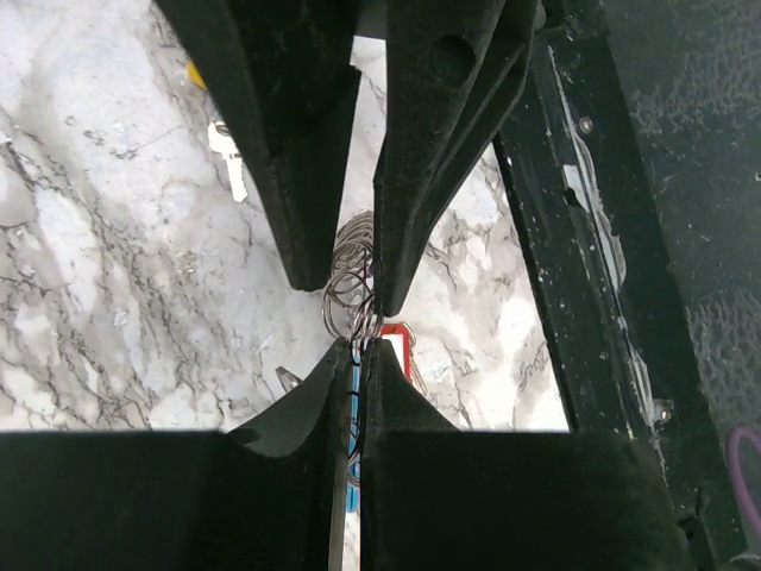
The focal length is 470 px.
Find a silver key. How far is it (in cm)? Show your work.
Pixel: (218, 139)
Edges: (211, 122), (246, 197)
Apparent size = sqrt((246 - 211)^2 + (197 - 122)^2) = 83 px
Physical size: about 5.2 cm
Depth = focal length * physical size / apparent size = 470 * 5.2 / 83 = 29.4 cm
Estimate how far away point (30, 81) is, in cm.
27.2
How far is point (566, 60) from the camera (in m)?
0.37
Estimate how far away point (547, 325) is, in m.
0.35
